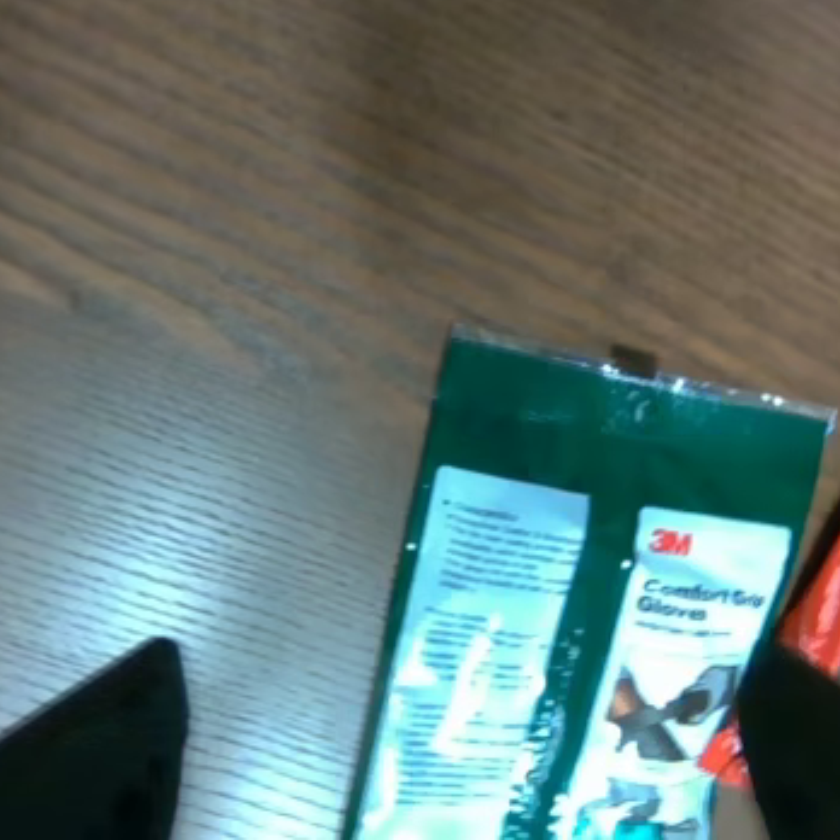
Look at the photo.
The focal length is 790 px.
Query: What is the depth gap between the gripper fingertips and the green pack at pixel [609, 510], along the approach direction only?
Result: 0.145 m
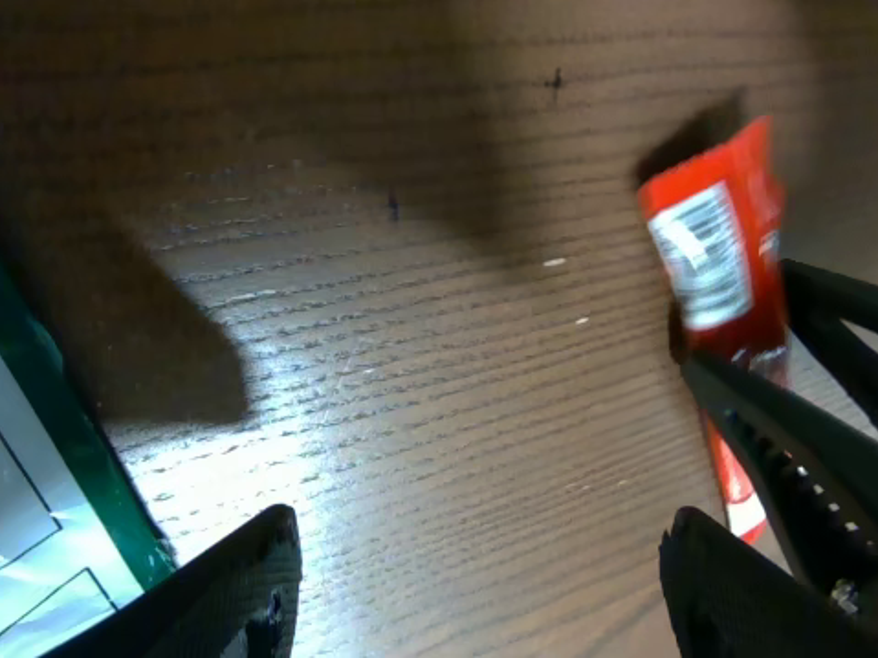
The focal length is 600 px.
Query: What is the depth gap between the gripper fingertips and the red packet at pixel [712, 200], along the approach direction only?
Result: 0.054 m
